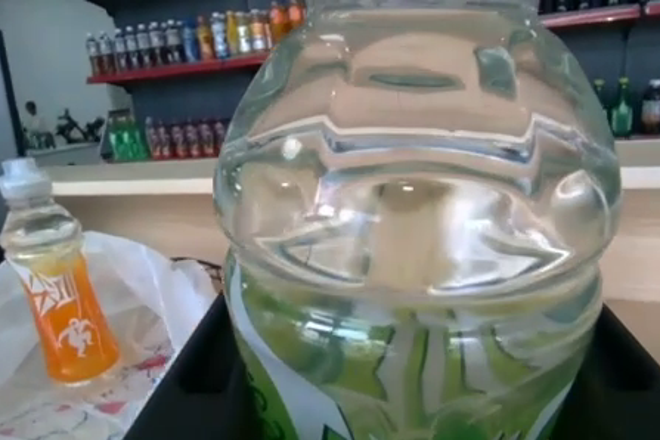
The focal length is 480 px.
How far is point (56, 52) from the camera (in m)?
2.753
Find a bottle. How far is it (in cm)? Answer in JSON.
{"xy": [39, 236], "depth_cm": 42.8}
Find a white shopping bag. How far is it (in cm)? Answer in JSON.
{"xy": [6, 437], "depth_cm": 42.3}
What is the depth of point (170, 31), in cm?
184.3
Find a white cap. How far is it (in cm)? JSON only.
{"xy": [22, 182], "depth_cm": 42.2}
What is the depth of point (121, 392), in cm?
47.6
